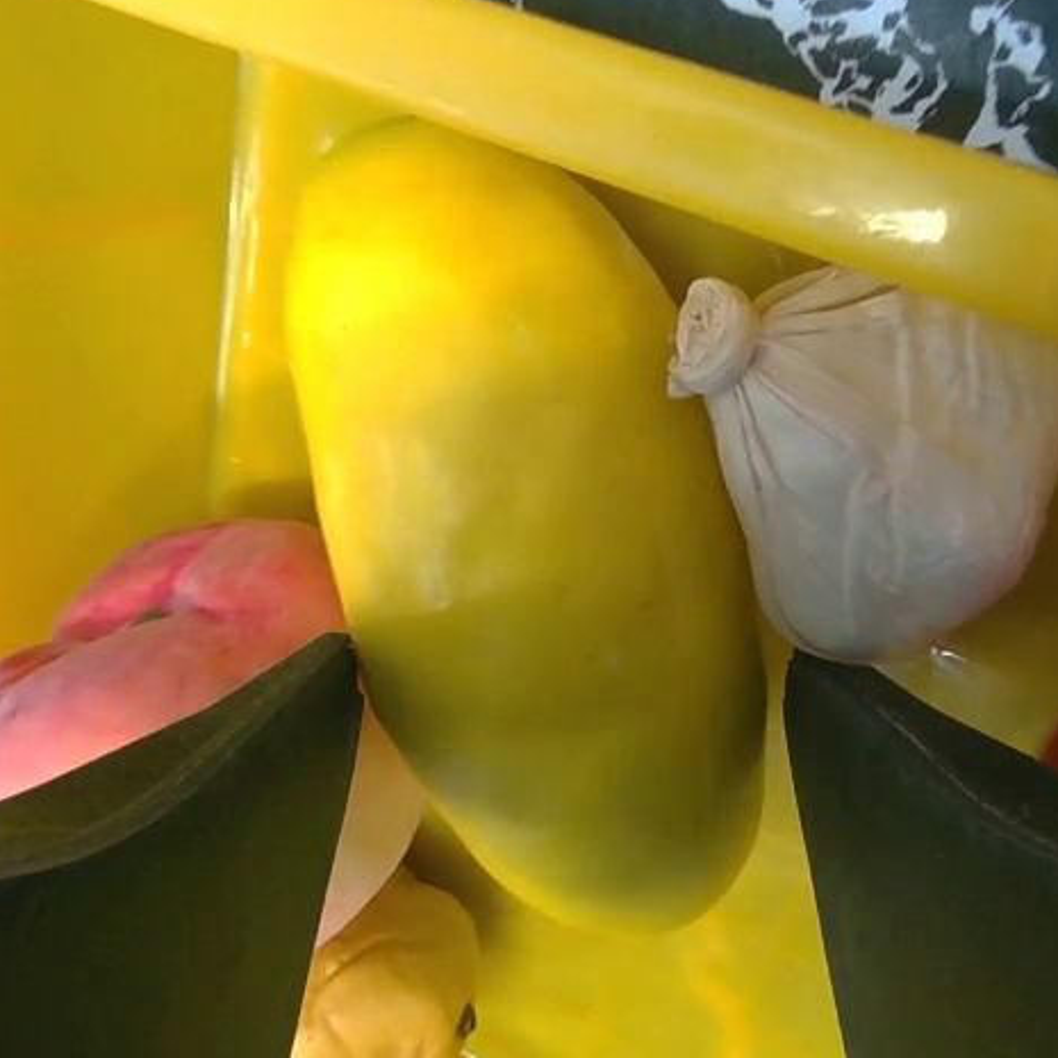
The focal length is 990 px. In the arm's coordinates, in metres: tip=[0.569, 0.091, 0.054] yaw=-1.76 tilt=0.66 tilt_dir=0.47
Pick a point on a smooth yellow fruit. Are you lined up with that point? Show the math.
Smooth yellow fruit: pixel (535, 547)
Spot straight below the gripper: (569, 648)
Gap right in the picture ≈ 0.005 m (measured in the arm's xy plane; from this camera angle, the point appears left of the landing spot)
Gap up in the picture ≈ 0.025 m
Picture right, in the arm's axes = (cos(yaw), sin(yaw)) = (cos(-1.76), sin(-1.76)) = (-0.188, -0.982)
Picture up, in the arm's axes = (-sin(yaw), cos(yaw)) = (0.982, -0.188)
Move = gap right × picture right + gap up × picture up = 0.005 × (-0.188, -0.982) + 0.025 × (0.982, -0.188) = (0.024, -0.010) m
New position = tip + move = (0.569, 0.091) + (0.024, -0.010) = (0.593, 0.081) m
Distance to move = √(0.024² + (-0.010)²) = 0.026 m
Lined up (within 0.02 m)? 0.026 ≥ 0.02, so no
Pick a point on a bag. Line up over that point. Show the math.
Bag: pixel (890, 408)
Spot straight below the gripper: (569, 648)
Gap right in the picture ≈ 0.044 m
Gap up in the picture ≈ 0.045 m
Picture right, in the arm's axes = (cos(yaw), sin(yaw)) = (cos(-1.76), sin(-1.76)) = (-0.188, -0.982)
Picture up, in the arm's axes = (-sin(yaw), cos(yaw)) = (0.982, -0.188)
Move = gap right × picture right + gap up × picture up = 0.044 × (-0.188, -0.982) + 0.045 × (0.982, -0.188) = (0.036, -0.052) m
New position = tip + move = (0.569, 0.091) + (0.036, -0.052) = (0.605, 0.039) m
Distance to move = √(0.036² + (-0.052)²) = 0.063 m
Already lined up (within 0.02 m)? 0.063 ≥ 0.02, so no
